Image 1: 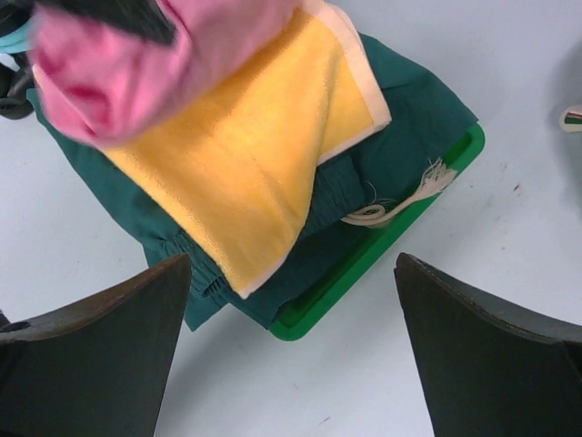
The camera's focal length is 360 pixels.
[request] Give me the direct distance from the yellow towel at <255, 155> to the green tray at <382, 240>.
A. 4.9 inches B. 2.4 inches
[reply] A. 4.9 inches
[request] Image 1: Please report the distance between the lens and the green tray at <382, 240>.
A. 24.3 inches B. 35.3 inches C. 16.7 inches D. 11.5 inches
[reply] D. 11.5 inches
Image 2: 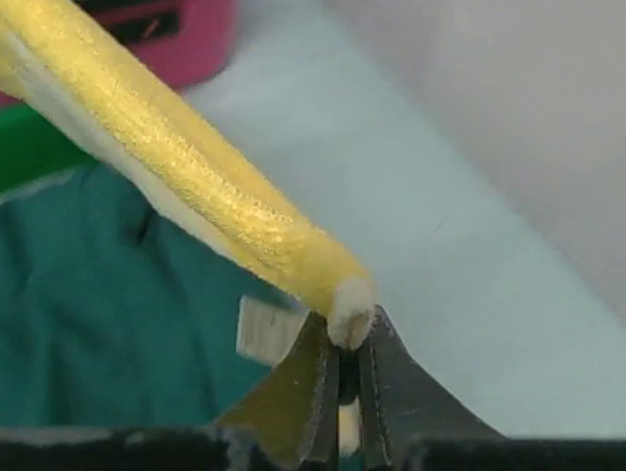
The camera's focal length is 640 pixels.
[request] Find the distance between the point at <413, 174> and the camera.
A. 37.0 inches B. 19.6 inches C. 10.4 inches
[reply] B. 19.6 inches
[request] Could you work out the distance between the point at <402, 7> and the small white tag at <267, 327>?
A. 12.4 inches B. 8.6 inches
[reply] A. 12.4 inches
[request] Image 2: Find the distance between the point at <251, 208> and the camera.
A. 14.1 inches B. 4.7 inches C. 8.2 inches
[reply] B. 4.7 inches
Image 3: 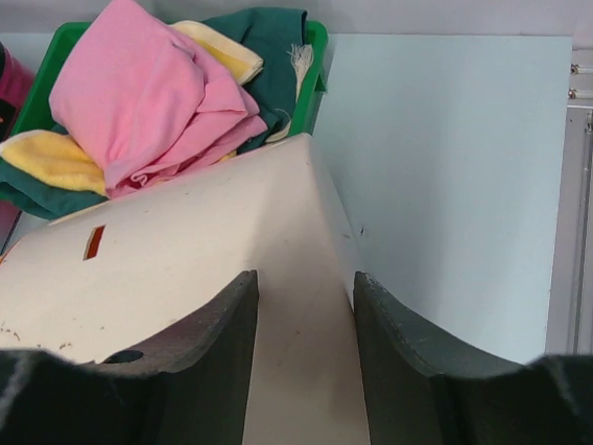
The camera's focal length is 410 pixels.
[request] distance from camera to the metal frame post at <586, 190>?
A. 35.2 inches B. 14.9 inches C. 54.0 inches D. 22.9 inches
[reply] B. 14.9 inches
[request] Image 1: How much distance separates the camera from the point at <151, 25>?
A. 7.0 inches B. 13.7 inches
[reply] A. 7.0 inches
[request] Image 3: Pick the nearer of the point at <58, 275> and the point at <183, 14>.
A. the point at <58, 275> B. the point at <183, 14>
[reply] A. the point at <58, 275>
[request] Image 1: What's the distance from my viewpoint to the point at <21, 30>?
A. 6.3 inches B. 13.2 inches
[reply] B. 13.2 inches
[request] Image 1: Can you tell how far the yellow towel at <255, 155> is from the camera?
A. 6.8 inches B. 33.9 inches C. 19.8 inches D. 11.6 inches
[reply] D. 11.6 inches
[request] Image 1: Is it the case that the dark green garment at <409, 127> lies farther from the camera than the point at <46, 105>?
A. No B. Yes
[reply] B. Yes
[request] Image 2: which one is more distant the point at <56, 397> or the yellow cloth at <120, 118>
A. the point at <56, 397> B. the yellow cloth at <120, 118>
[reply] A. the point at <56, 397>
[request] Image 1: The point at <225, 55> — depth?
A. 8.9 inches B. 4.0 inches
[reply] A. 8.9 inches
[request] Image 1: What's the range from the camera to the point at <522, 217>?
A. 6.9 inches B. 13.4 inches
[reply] B. 13.4 inches
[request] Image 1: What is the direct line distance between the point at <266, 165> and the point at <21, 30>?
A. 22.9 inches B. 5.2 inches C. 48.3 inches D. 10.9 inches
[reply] D. 10.9 inches
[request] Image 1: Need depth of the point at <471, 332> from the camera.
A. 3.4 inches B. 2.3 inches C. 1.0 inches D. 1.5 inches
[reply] A. 3.4 inches
